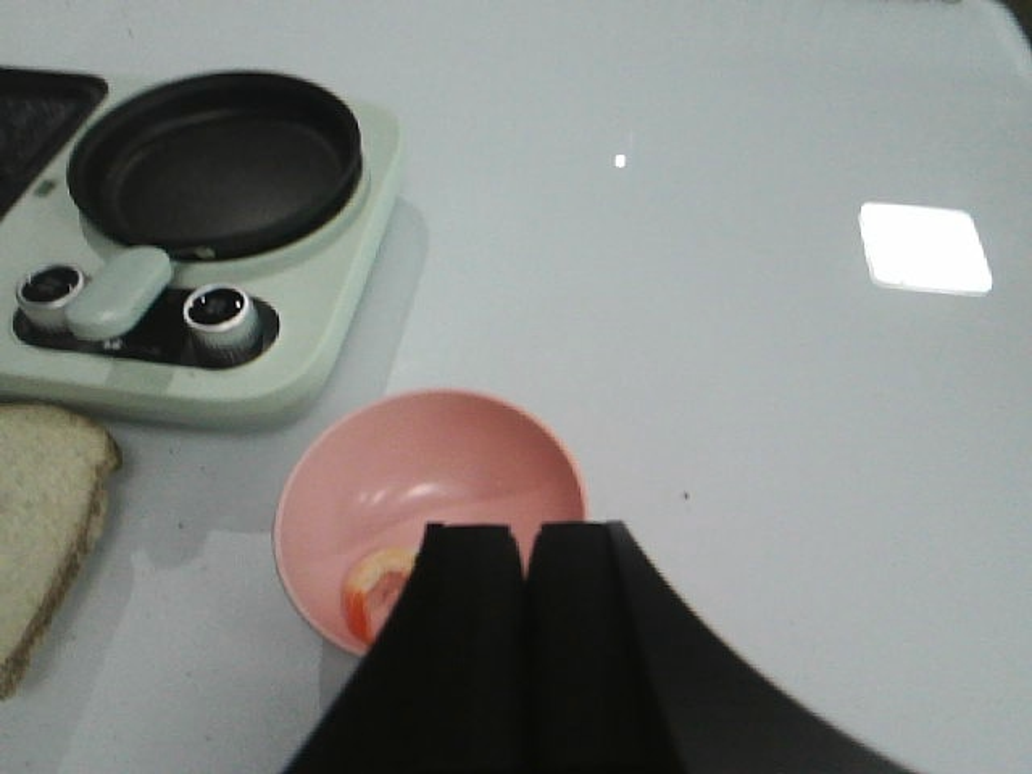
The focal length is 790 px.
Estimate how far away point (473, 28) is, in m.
0.70
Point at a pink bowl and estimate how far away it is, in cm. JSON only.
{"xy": [436, 455], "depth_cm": 39.9}
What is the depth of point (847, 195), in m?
0.57
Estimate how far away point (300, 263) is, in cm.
43.8
